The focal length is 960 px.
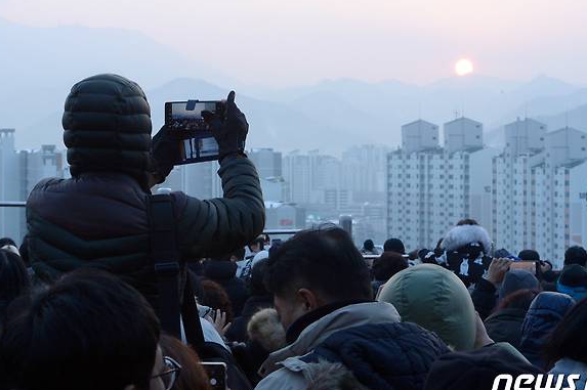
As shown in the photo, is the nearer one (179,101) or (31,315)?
(31,315)

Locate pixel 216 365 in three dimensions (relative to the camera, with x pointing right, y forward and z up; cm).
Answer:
(-20, 245, -44)

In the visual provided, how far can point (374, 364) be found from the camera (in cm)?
229

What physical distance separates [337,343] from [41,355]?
88cm

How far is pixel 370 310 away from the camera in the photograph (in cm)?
258

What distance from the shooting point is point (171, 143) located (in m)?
3.14

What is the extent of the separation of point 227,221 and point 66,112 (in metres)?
0.58

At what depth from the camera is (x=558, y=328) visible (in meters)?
2.89

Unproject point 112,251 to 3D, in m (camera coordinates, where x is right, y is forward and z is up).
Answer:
(-0.53, 2.77, -0.16)

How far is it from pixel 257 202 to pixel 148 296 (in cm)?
45

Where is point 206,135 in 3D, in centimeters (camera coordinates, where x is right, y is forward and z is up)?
(-28, 309, 19)

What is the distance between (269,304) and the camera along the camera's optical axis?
195 inches

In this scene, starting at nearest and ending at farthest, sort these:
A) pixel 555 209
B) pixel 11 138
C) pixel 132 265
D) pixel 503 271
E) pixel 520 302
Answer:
pixel 132 265 → pixel 520 302 → pixel 503 271 → pixel 11 138 → pixel 555 209

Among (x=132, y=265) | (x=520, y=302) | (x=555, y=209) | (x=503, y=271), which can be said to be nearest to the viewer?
(x=132, y=265)

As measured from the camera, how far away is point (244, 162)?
3035 millimetres

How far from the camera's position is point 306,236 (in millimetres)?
2808

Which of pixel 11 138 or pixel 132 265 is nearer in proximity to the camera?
pixel 132 265

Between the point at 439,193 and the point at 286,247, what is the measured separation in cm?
6052

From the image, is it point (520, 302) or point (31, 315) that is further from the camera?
point (520, 302)

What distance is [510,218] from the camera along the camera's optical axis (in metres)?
57.5

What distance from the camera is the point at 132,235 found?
277 cm

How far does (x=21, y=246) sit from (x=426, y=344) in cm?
437

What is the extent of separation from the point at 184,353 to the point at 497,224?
57.2 metres
